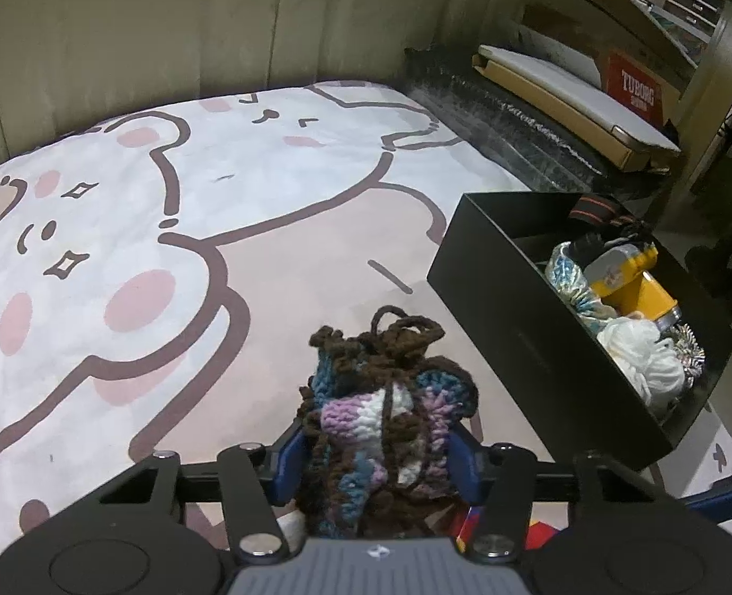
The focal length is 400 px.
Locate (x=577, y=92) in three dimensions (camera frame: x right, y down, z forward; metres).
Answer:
(0.242, -0.246, 0.367)

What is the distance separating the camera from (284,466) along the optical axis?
10.4cm

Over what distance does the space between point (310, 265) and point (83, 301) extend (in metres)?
0.151

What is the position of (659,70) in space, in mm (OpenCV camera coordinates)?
(911, -758, 829)

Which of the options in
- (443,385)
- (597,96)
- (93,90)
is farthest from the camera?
(597,96)

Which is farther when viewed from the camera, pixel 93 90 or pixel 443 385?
pixel 93 90

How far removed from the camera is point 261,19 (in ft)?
1.264

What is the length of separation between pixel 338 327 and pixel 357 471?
4.40 inches

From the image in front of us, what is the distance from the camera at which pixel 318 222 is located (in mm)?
284

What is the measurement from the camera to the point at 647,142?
1.028 ft

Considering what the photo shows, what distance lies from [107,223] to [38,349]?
114mm

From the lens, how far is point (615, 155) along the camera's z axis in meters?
0.329

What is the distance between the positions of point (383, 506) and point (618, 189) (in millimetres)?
381

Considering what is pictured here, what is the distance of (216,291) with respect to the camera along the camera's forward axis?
224 mm

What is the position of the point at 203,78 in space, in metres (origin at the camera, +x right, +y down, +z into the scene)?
(-0.202, -0.277, 0.406)

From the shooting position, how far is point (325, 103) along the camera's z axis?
0.445 meters

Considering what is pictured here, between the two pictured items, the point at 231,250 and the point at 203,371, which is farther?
the point at 231,250

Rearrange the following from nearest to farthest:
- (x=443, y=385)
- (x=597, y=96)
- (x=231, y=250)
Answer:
(x=443, y=385) < (x=231, y=250) < (x=597, y=96)

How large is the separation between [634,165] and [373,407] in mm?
395

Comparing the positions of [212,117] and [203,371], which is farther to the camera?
[212,117]

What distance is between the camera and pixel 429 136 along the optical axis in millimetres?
439

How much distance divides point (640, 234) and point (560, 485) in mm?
245

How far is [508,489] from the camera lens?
0.076m
